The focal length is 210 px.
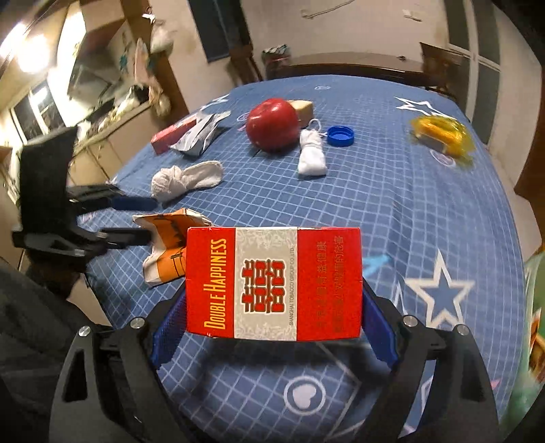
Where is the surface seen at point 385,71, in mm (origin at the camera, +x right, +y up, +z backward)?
(522, 728, -677)

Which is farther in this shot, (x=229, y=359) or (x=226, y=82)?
(x=226, y=82)

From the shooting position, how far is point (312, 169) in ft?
0.759

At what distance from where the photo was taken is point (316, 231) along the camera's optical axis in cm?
9.6

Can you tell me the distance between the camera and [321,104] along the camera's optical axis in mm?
389

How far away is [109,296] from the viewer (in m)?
0.187

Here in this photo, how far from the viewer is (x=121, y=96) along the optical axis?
1.444m

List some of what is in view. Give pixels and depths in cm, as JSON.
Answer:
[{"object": "blue checked tablecloth", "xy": [425, 204], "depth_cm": 17.5}, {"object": "red Double Happiness cigarette box", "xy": [272, 283], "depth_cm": 9.2}]

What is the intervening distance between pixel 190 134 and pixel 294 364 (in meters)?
0.371

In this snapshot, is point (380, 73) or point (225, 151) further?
point (380, 73)

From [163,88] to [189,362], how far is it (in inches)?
68.81

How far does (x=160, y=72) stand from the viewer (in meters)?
1.058

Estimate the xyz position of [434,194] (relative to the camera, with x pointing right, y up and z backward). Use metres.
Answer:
(0.176, 0.034, -0.179)

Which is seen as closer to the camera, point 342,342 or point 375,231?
point 342,342

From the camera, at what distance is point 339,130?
27.9 cm

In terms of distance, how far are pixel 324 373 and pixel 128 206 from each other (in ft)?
0.827

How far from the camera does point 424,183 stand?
19.2 centimetres

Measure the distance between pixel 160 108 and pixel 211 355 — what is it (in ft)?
5.464
